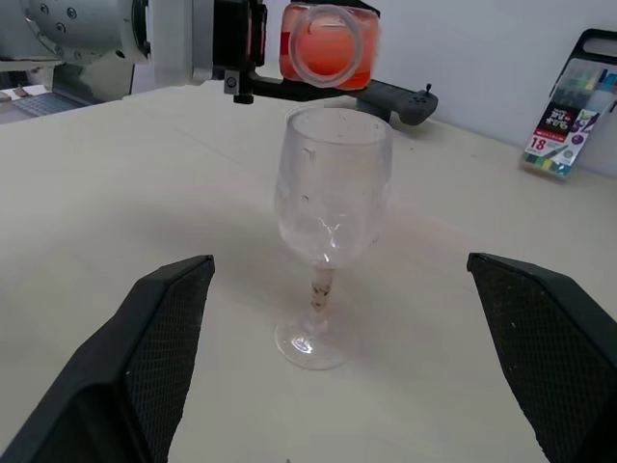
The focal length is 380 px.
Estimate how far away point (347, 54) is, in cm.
21.6
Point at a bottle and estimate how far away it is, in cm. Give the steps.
Position in the image: (329, 40)
Edges: (281, 41), (376, 51)
Span in pixels = sqrt((376 - 281)**2 + (51 - 41)**2) = 96 px
Physical span ~ 5.6 cm
Distance from the camera = focal length * physical span / span in pixels = 380 * 5.6 / 96 = 22.2 cm
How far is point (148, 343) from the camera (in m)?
0.06
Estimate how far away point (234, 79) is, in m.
0.24
